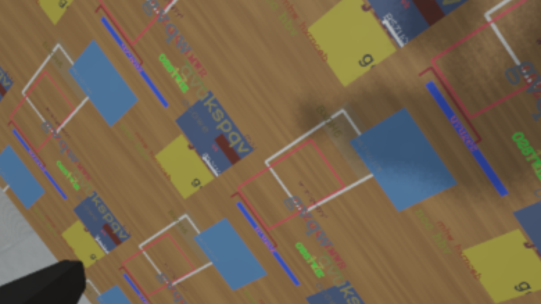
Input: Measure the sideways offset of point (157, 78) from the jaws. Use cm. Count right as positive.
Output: -11.6
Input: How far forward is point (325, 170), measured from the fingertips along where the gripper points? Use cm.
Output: 19.5
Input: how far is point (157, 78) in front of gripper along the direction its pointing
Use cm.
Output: 24.2
